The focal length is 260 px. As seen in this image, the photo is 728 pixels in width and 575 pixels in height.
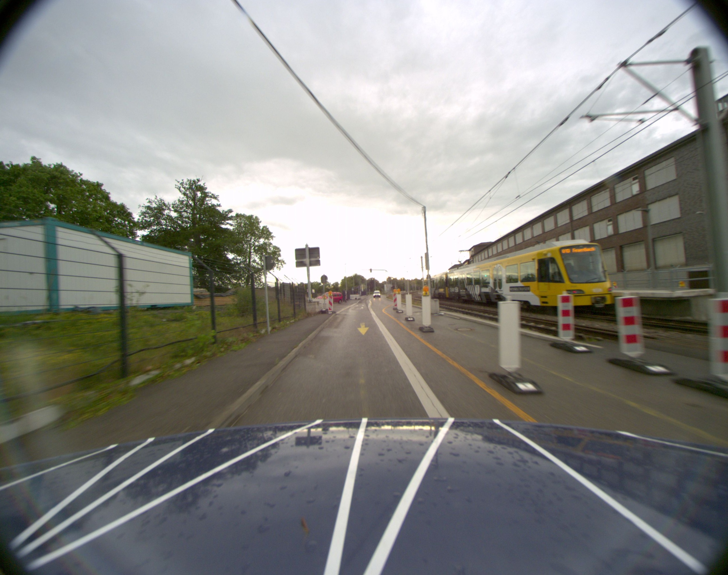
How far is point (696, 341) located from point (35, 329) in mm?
17049

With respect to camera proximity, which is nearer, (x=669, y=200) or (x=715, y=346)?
(x=715, y=346)

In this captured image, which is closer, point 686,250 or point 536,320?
point 536,320

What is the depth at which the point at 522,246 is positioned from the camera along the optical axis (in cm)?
6220

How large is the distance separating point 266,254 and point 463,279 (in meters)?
49.5

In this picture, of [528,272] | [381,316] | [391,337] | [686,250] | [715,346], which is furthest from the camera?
[686,250]

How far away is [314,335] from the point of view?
932 cm

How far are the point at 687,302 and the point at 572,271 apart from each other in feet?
13.3

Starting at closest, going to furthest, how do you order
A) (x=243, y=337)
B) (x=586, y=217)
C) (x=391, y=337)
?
(x=243, y=337)
(x=391, y=337)
(x=586, y=217)

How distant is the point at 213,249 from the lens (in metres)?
44.9

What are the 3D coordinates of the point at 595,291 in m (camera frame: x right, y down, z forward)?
(10.47, 0.04, 11.66)

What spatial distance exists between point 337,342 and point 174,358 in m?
4.36

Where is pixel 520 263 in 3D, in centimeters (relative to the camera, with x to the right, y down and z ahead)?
(939, -162, 1553)

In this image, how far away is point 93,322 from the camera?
22.1 feet

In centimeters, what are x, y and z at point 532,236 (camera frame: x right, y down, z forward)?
(3753, -1202, 5724)

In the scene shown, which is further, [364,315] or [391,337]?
[364,315]

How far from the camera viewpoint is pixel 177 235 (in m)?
50.8

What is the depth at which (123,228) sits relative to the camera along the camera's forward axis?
38.9m

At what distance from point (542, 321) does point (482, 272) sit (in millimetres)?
10362

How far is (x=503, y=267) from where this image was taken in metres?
17.5

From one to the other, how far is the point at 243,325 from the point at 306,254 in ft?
33.2

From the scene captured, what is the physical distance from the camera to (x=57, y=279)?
7629mm

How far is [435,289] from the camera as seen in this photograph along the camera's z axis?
37.6 meters
